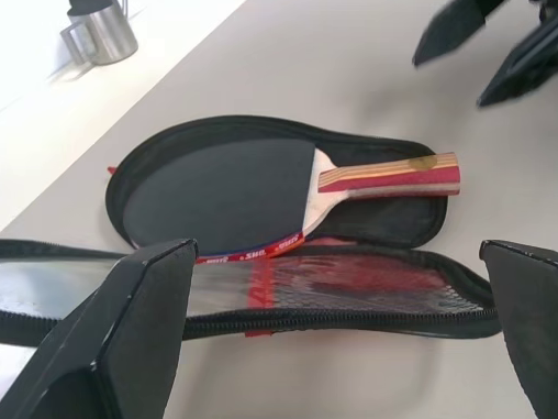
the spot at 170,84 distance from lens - 54 cm
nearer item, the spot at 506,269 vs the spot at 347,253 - the spot at 506,269
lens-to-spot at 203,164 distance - 38 cm
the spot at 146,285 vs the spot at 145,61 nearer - the spot at 146,285
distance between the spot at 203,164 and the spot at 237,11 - 39 cm
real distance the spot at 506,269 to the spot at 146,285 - 7 cm
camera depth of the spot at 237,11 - 67 cm
